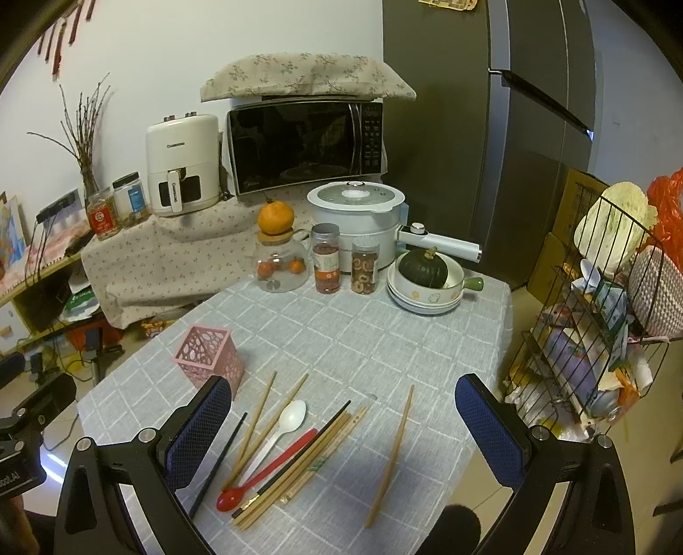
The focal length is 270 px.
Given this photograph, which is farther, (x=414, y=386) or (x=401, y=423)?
(x=414, y=386)

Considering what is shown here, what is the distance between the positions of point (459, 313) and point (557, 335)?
0.758ft

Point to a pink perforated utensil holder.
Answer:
[211,356]

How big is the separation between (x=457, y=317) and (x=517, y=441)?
1.675ft

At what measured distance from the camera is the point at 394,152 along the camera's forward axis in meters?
0.996

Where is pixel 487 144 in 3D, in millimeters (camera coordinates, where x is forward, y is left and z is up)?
(601, -399, 377)

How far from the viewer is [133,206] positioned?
0.607 m

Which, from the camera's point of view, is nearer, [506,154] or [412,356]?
[412,356]

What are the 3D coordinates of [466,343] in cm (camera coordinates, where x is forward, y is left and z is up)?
(46.8, -24.1, -12.4)

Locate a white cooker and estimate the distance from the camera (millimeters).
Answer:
[356, 220], 563 millimeters

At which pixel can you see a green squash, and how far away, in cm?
[426,281], 50.1 cm

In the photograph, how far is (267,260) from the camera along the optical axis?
1.936 feet

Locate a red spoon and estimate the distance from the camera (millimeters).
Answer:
(267,473), 279 millimeters

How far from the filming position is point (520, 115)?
512 mm

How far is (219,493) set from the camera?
246 mm

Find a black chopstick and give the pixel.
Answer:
(219, 461)

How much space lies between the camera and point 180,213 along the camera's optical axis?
67.8 centimetres

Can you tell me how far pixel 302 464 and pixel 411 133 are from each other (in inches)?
40.12

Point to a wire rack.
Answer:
(605, 325)

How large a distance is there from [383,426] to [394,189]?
1.818 ft

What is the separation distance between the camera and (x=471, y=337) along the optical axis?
47.8cm

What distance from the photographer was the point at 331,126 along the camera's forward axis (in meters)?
0.672

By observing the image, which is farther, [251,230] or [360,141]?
[251,230]
